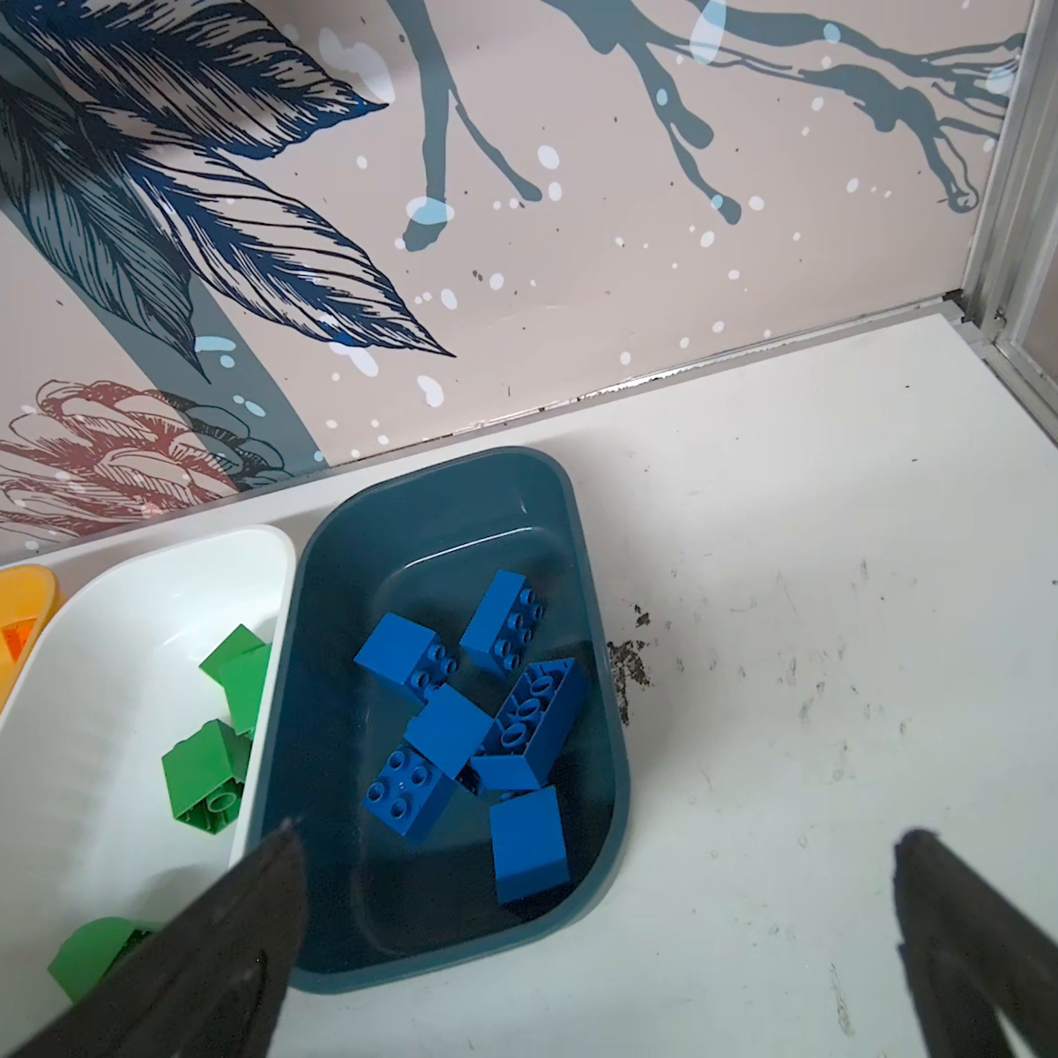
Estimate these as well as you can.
Operator: After the wrist spins the camera 180 degrees about its viewing axis, where does the green lego at x=205, y=765 appear, left or right?
A. right
B. left
Robot: A
Operator: To reach the green lego at x=205, y=765 from the image centre, should the gripper move away from or towards the image's left edge?
A. towards
B. away from
Robot: A
